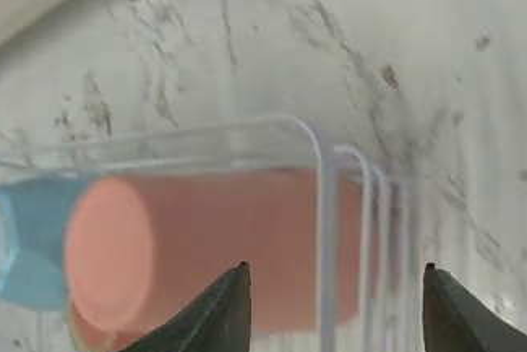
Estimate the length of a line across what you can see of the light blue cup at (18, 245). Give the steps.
Physical size ≈ 6.8 cm
Endpoints: (8, 301), (32, 179)
Apparent size = sqrt((32 - 8)^2 + (301 - 179)^2) = 124 px
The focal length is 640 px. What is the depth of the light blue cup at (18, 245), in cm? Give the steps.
Distance from the camera = focal length * physical size / apparent size = 640 * 6.8 / 124 = 35.1 cm
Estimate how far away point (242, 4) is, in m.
0.417
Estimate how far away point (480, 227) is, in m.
0.320
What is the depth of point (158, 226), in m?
0.230
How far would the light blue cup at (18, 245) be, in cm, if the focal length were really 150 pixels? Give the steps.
Distance from the camera = focal length * physical size / apparent size = 150 * 6.8 / 124 = 8.2 cm
